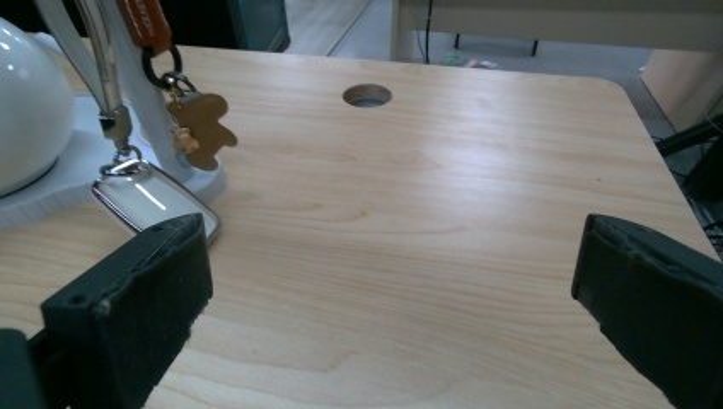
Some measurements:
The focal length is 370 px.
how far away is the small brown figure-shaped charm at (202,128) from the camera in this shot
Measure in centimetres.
23.9
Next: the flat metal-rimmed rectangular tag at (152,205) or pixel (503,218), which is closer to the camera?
flat metal-rimmed rectangular tag at (152,205)
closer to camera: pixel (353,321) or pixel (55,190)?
pixel (353,321)
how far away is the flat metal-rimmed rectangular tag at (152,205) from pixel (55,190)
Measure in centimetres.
10.3
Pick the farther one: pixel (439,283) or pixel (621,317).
pixel (439,283)
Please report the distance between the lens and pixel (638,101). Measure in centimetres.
158.0
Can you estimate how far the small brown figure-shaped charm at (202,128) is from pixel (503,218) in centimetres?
20.6
